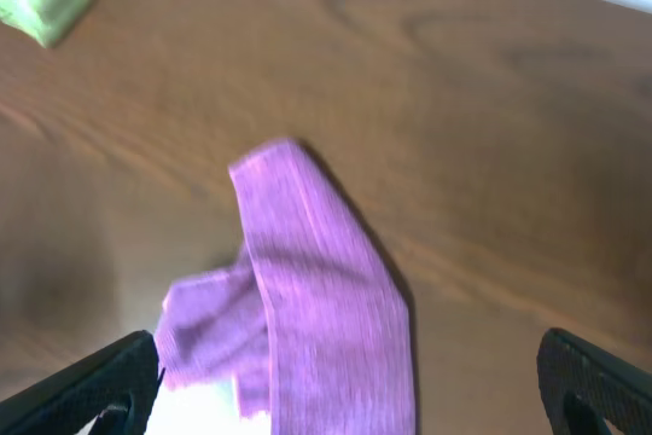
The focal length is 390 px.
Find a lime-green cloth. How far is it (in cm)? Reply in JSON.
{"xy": [44, 17], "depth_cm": 38.5}
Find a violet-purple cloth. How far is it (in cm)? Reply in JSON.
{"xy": [287, 322], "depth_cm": 33.5}
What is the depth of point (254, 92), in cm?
39.0
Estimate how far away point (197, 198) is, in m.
0.365
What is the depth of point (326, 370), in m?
0.324
